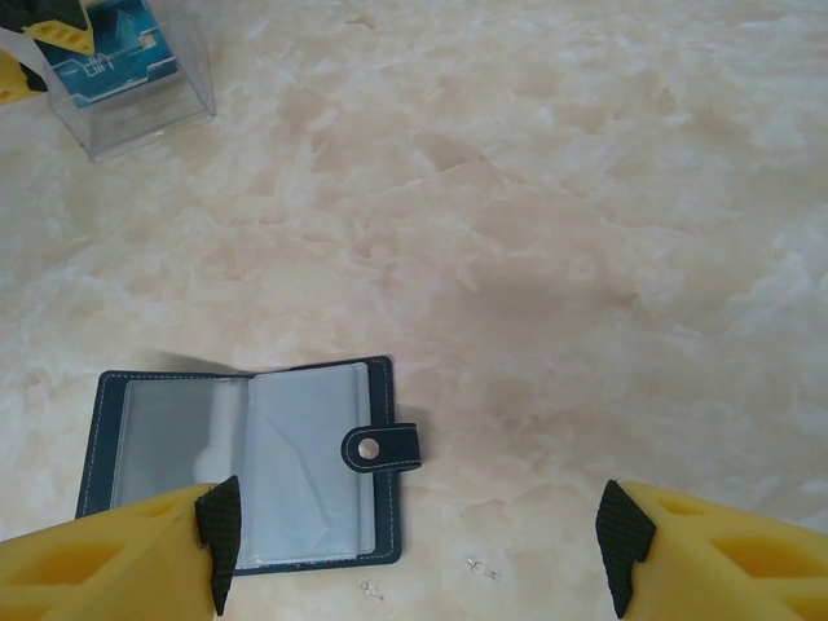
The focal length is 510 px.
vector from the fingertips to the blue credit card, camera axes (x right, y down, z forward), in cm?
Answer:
[-21.8, -23.6, 29.7]
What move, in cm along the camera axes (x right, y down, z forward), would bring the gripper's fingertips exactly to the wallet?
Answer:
[-5.3, 2.8, 16.7]
